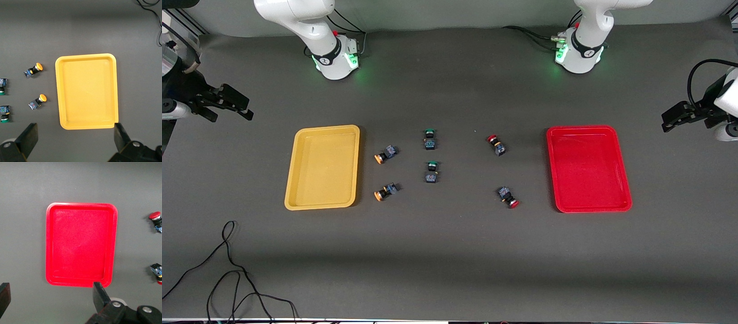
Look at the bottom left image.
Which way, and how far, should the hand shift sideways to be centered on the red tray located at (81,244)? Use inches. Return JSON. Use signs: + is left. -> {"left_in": -4}
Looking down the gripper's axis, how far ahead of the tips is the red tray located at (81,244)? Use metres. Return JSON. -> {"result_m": 0.41}
